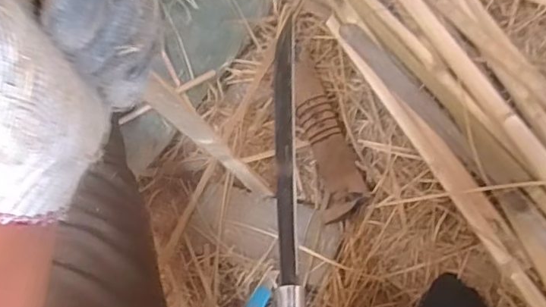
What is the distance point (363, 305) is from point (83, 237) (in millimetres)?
382

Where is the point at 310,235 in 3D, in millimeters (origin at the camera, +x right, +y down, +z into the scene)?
(50, 115, 744)

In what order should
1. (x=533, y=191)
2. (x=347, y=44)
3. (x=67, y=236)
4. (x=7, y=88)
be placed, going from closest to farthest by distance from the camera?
(x=7, y=88) < (x=67, y=236) < (x=533, y=191) < (x=347, y=44)

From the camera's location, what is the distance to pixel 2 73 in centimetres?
17.7

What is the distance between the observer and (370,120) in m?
0.807

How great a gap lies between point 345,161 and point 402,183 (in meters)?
0.081

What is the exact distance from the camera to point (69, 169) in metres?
0.226

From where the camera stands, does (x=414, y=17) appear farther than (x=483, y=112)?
Yes

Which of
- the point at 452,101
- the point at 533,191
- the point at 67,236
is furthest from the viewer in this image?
the point at 452,101

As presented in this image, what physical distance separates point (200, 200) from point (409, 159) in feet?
0.972

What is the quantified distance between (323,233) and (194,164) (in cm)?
21.7

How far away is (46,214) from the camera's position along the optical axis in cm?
23.7

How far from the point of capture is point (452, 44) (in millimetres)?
777

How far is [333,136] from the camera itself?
0.770 m

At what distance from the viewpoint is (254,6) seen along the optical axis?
0.870 meters

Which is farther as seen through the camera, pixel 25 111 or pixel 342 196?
pixel 342 196

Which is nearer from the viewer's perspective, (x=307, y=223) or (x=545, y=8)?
(x=307, y=223)

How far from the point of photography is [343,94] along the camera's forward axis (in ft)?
2.725

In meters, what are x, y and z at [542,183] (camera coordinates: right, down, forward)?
(0.316, 0.038, 0.667)

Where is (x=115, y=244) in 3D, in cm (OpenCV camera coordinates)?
(-15.8, 9.1, 52.0)

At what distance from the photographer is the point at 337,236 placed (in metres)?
0.746

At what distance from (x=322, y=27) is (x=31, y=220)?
28.89 inches

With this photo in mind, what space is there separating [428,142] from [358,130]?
9.6cm
